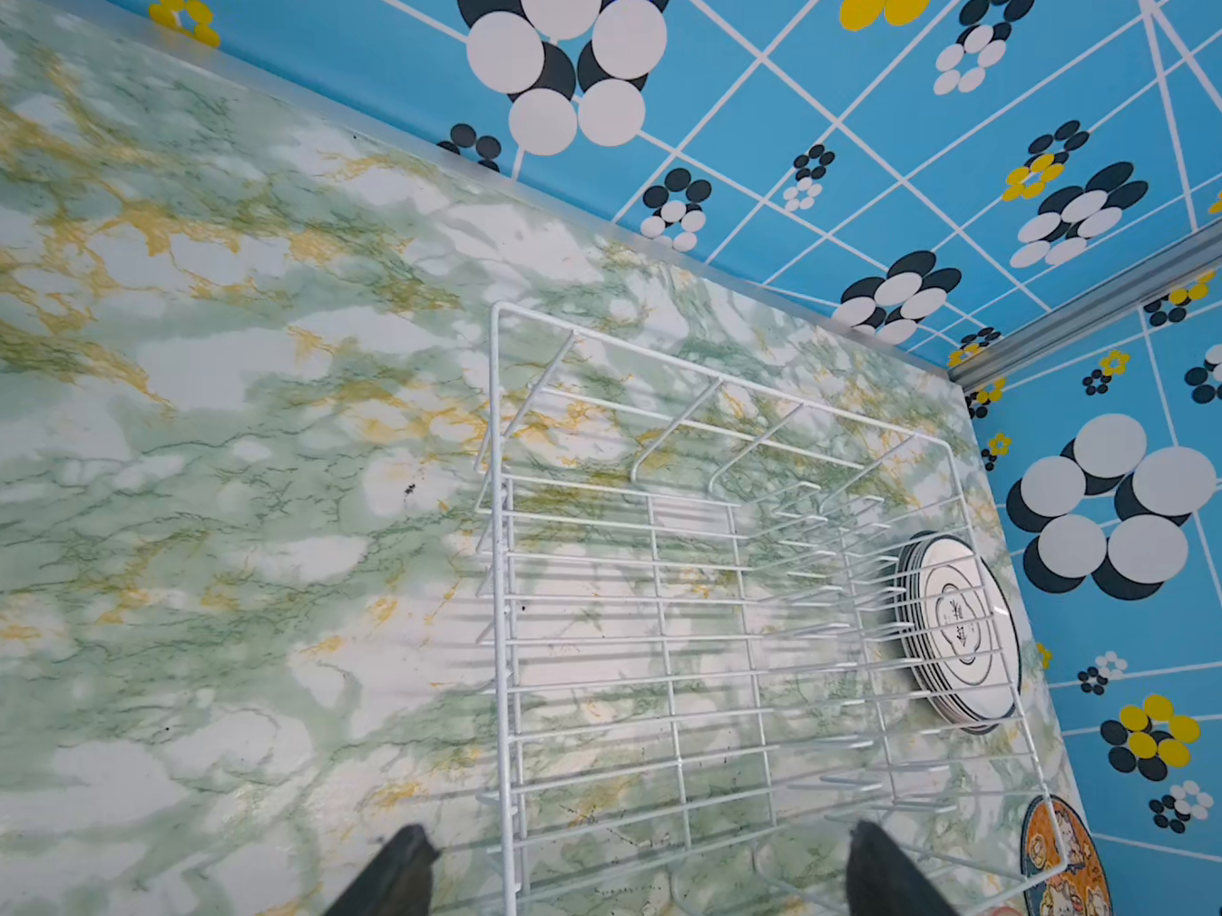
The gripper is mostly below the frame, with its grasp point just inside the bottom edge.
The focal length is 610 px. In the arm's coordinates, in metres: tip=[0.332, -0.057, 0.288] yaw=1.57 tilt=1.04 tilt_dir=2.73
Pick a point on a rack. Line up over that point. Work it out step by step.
Rack: pixel (717, 719)
Where the gripper would land: (317, 830)
Offset right in the picture ~ 0.263 m
Offset up in the picture ~ 0.065 m
Picture right, in the arm's axes = (cos(yaw), sin(yaw)) = (cos(1.57), sin(1.57)) = (0.001, 1.000)
Picture up, in the arm's axes = (-sin(yaw), cos(yaw)) = (-1.000, 0.001)
Move = offset right * picture right + offset up * picture up = 0.263 * (0.001, 1.000) + 0.065 * (-1.000, 0.001) = (-0.065, 0.263) m
Target = tip + move = (0.332, -0.057) + (-0.065, 0.263) = (0.267, 0.206) m
Distance to move = sqrt((-0.065)**2 + 0.263**2) = 0.271 m
Already lined up (within 0.02 m)? 0.271 >= 0.02, so no
